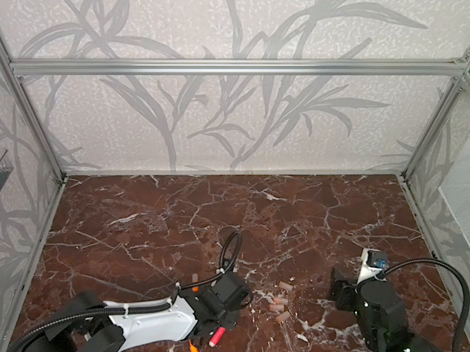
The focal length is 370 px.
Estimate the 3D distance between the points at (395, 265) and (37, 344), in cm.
61.3
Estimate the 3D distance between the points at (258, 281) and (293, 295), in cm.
9.6
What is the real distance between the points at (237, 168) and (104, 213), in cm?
46.6
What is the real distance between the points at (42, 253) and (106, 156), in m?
0.37
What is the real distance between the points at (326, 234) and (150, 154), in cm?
62.0
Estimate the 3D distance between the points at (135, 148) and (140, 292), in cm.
49.1
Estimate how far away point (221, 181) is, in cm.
122.2
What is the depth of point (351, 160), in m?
1.26
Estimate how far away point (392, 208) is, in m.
1.15
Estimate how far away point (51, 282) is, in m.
0.99
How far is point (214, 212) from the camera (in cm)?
114.1
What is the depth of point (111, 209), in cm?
114.4
